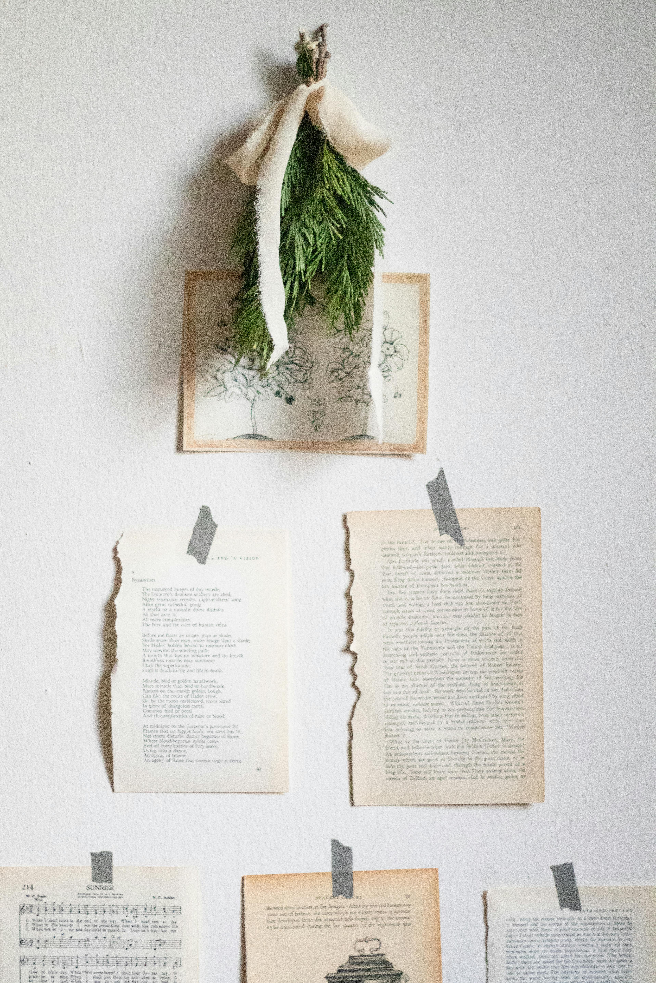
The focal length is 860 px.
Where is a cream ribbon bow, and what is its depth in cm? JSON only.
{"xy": [272, 169], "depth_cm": 53.1}
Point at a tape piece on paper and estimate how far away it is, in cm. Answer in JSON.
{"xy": [444, 508], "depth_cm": 59.0}
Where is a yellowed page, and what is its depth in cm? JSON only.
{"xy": [447, 659], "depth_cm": 58.9}
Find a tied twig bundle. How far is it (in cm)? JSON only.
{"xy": [306, 209], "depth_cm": 53.5}
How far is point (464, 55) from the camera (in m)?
0.58
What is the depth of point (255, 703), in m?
0.59
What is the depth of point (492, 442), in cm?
59.2
